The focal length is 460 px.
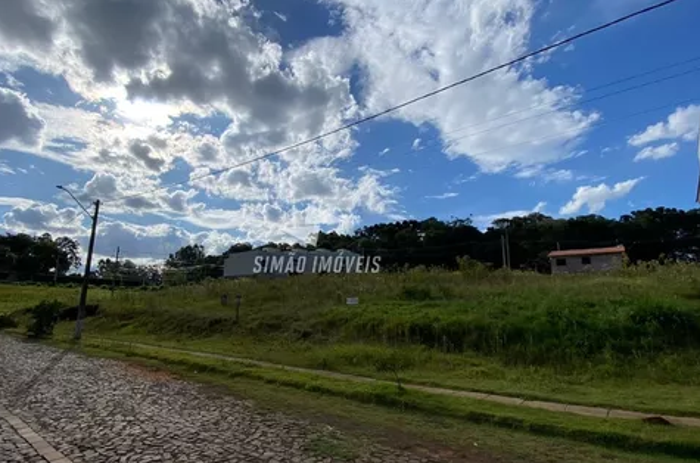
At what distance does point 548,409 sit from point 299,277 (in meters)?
25.3

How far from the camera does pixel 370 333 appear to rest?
1746 cm

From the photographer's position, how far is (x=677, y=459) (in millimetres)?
6304

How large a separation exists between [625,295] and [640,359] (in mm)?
5116

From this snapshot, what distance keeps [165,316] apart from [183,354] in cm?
1132

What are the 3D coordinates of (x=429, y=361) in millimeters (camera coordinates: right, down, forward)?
(2320, 3876, 13734)

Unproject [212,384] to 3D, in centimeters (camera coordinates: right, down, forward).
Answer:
(-351, 390, 1143)

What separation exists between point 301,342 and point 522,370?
8705 millimetres

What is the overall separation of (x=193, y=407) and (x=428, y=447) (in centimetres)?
465

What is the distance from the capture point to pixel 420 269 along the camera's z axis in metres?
28.4

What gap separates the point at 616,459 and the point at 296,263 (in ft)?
228

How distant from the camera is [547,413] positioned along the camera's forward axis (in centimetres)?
821

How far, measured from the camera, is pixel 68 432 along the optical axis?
6519 millimetres

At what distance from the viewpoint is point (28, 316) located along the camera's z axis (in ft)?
117

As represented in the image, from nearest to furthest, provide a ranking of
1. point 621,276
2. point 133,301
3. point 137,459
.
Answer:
point 137,459 → point 621,276 → point 133,301

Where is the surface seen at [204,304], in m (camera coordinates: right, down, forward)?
(-9.46, 4.75, 29.06)

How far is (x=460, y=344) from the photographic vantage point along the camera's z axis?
594 inches

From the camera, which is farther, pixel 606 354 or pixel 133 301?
pixel 133 301

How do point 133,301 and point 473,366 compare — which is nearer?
point 473,366

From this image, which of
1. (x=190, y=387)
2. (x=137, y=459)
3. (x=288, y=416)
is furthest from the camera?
(x=190, y=387)

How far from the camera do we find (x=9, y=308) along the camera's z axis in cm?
4858

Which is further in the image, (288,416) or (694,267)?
(694,267)

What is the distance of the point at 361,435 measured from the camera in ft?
22.9
